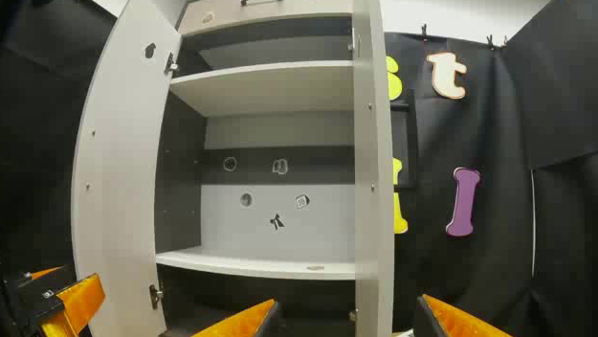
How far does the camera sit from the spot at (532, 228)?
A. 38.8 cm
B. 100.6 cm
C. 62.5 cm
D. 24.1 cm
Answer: B. 100.6 cm
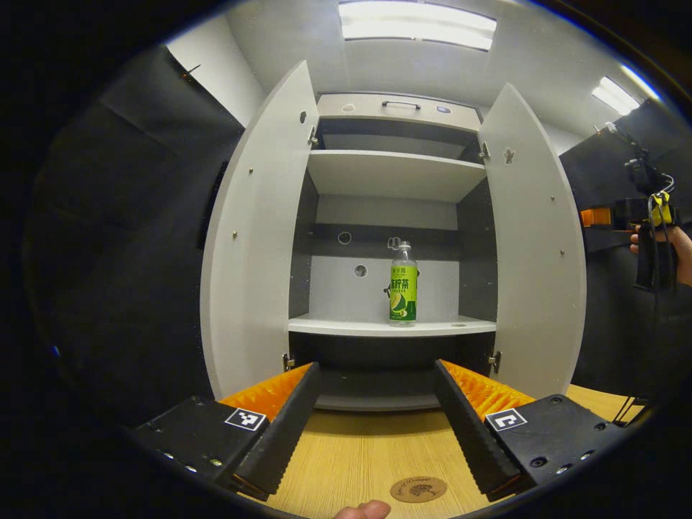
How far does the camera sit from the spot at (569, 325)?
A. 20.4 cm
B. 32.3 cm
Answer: A. 20.4 cm
